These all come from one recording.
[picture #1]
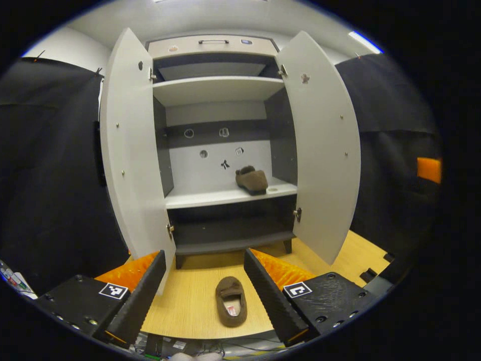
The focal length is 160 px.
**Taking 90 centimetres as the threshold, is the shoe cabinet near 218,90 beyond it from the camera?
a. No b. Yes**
a. No

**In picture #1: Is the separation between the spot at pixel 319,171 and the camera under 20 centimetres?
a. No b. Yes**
a. No

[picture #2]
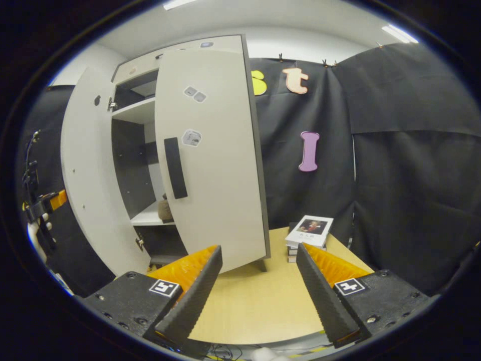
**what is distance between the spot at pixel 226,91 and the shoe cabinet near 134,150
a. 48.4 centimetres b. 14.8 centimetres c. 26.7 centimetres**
a. 48.4 centimetres

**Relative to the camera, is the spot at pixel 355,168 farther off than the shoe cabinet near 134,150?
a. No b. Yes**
b. Yes

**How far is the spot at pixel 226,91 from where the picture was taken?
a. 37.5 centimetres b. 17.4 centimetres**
a. 37.5 centimetres

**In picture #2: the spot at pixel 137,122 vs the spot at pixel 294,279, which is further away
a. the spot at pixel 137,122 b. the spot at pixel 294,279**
a. the spot at pixel 137,122

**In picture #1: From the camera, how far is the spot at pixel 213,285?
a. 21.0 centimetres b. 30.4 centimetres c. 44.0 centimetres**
c. 44.0 centimetres

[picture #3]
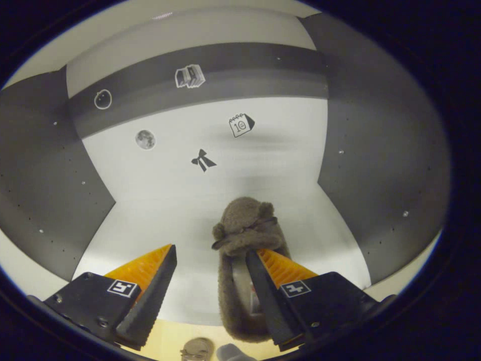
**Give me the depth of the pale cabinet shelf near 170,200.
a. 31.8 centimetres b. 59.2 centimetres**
a. 31.8 centimetres

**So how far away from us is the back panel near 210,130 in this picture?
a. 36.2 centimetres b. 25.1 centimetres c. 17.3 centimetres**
b. 25.1 centimetres

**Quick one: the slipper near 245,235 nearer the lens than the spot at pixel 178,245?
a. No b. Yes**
b. Yes

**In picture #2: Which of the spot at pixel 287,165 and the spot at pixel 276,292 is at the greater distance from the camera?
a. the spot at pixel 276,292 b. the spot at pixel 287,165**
b. the spot at pixel 287,165

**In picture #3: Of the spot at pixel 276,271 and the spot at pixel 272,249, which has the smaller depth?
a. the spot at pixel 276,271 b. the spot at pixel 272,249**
a. the spot at pixel 276,271

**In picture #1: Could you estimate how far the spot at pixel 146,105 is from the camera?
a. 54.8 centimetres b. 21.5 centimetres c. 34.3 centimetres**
c. 34.3 centimetres

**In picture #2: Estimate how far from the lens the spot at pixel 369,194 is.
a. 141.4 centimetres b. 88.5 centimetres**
b. 88.5 centimetres

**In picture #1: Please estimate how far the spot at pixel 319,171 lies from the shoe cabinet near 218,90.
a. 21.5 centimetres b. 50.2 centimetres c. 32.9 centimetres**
b. 50.2 centimetres

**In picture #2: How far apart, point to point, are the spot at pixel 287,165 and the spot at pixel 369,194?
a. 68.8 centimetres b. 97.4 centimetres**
a. 68.8 centimetres

